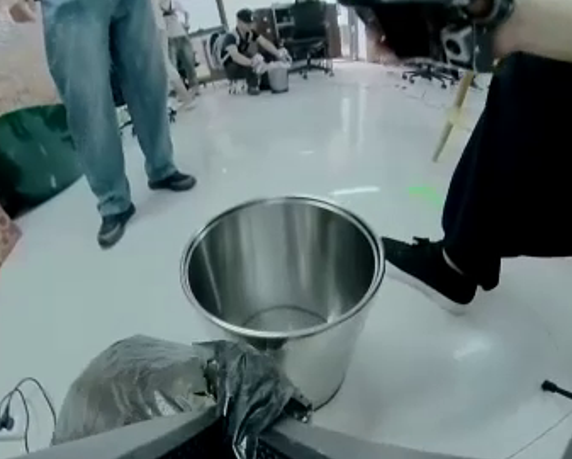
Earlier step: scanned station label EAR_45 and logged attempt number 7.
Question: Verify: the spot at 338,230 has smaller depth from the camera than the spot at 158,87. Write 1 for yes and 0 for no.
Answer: 1

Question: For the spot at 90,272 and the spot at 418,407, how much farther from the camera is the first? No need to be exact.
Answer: 0.33m

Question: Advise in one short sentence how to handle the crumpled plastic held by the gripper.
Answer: Keep a steady grip on it and move slowly so that it doesn't tear or snag.

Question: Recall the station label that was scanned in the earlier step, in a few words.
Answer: Station label EAR_45

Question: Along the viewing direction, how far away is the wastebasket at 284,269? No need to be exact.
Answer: 0.44m

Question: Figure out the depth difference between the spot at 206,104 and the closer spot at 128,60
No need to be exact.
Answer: 1.99m

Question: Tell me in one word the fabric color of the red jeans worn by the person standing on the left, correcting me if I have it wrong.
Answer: Blue

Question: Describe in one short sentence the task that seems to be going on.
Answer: A plastic bag is being brought to a metal bin, probably to line it or be thrown away.

